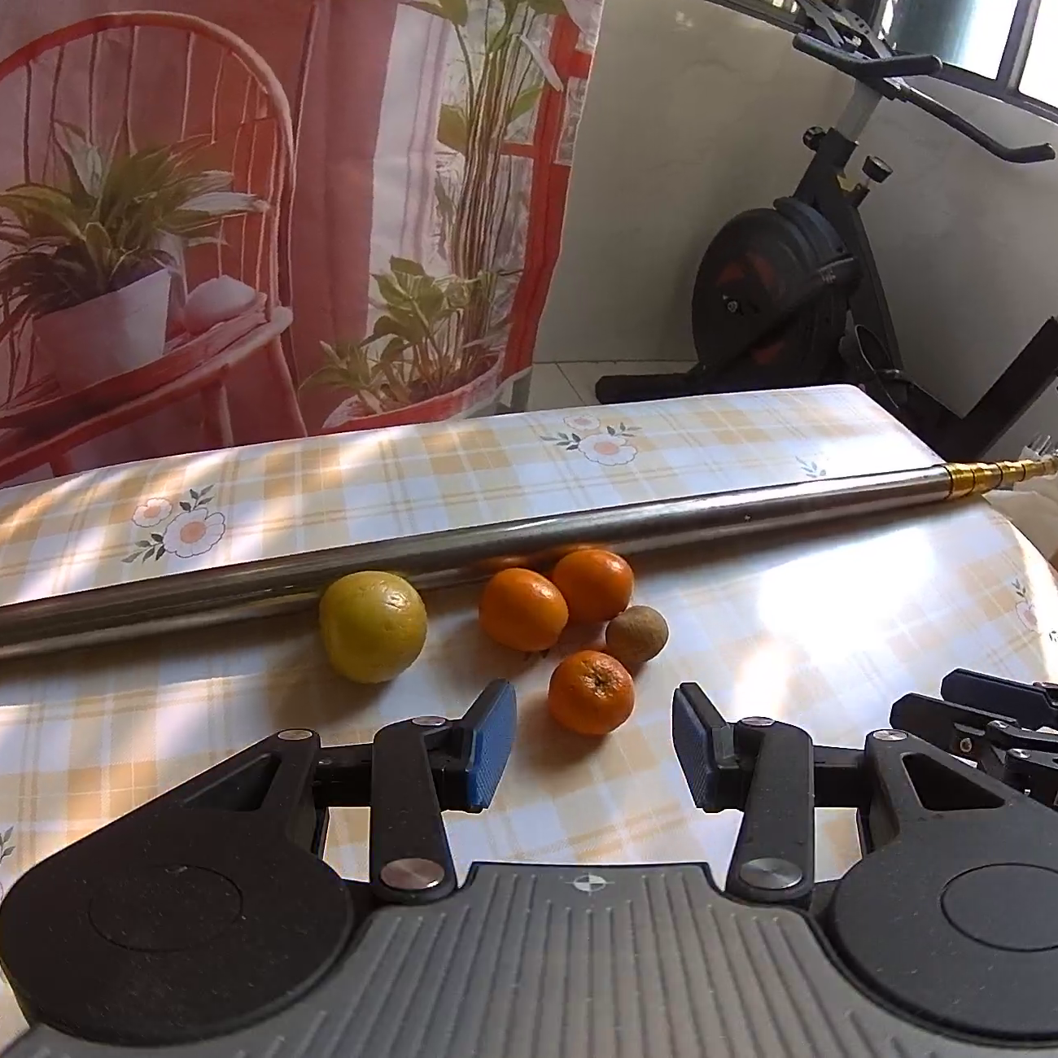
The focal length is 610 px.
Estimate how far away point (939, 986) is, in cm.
3.8
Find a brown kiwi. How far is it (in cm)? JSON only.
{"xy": [636, 636], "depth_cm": 27.5}
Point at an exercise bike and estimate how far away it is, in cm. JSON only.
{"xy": [832, 268], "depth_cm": 96.6}
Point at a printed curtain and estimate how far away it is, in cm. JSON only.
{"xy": [194, 205], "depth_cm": 40.0}
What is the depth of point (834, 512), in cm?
38.2
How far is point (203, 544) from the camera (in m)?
0.286
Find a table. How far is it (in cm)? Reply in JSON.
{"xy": [845, 619], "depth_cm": 33.0}
